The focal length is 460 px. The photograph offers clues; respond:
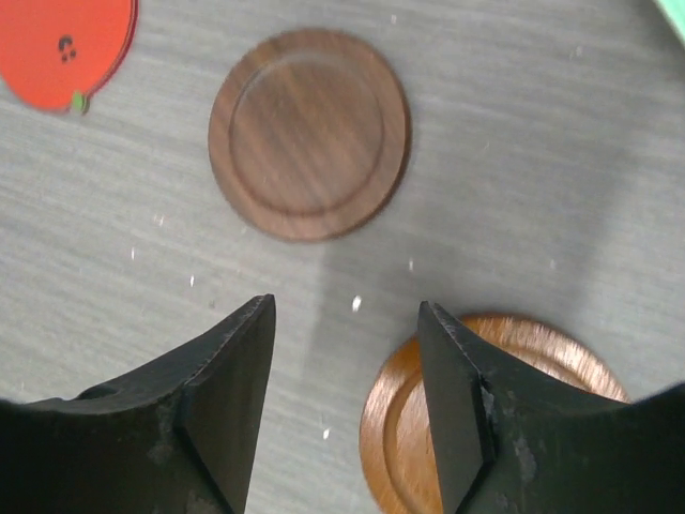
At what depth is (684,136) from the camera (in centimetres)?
16.7

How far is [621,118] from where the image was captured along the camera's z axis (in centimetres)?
17.2

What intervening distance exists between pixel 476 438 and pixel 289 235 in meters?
0.135

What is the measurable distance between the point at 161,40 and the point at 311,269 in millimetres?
129

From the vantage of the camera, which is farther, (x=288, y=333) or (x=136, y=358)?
(x=136, y=358)

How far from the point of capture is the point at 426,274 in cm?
19.4

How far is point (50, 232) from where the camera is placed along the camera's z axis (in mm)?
240

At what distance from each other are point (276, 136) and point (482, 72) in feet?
0.291

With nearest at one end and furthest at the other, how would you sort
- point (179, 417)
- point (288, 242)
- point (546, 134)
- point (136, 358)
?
point (179, 417)
point (546, 134)
point (288, 242)
point (136, 358)

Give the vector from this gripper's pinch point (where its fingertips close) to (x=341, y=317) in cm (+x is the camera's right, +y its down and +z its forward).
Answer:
(0.0, 0.9, 5.5)

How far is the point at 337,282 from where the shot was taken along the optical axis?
0.669 feet

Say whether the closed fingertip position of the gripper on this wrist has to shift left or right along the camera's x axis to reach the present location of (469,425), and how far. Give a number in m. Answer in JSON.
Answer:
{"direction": "right", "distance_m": 0.024}

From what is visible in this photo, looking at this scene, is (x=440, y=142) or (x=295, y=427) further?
(x=295, y=427)

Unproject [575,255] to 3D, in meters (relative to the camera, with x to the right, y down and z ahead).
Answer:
(0.091, -0.001, 0.179)

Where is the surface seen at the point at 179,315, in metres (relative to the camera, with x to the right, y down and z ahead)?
(-0.079, 0.028, 0.225)

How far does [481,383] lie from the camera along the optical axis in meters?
0.080

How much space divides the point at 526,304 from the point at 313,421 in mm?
107

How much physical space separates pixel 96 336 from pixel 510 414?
9.02 inches

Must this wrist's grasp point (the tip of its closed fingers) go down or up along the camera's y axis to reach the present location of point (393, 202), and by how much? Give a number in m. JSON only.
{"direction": "up", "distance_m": 0.040}

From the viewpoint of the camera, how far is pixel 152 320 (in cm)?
22.8

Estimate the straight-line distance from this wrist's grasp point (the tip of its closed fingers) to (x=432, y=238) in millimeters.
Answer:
62

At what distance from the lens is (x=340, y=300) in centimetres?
20.4

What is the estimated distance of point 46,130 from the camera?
9.32 inches

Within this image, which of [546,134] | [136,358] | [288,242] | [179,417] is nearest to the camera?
[179,417]

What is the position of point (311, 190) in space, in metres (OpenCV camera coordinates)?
(-0.013, -0.028, 0.198)

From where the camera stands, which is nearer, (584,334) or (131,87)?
(584,334)

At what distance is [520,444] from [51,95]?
262 millimetres
